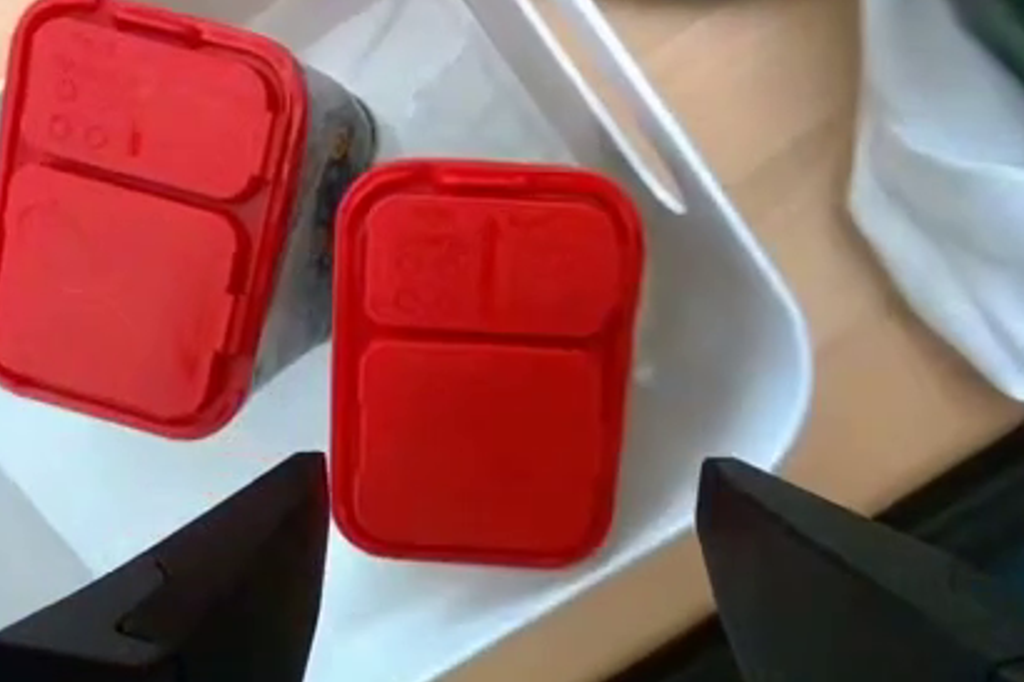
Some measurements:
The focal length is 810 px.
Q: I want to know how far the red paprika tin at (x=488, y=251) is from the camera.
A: That's 12.5 cm.
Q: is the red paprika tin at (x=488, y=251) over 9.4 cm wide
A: no
